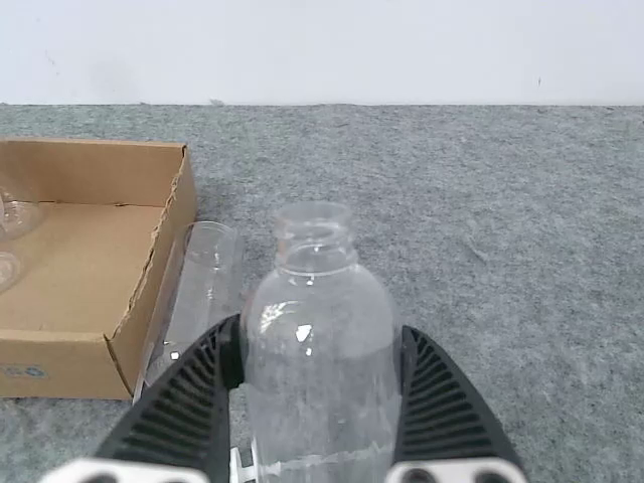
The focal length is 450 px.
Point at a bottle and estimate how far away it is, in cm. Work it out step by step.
Location: (320, 331)
Endpoints: (244, 342), (398, 342)
Size in the image = 398 − 244 = 154 px
Real size ≈ 4.1 cm
Distance from the camera = focal length × real size / size in the image = 450 × 4.1 / 154 = 12.0 cm
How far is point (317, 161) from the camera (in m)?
0.399
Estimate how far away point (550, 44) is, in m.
0.465
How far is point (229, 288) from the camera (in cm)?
28.6
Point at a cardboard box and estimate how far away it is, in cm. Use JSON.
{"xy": [117, 198], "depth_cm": 32.8}
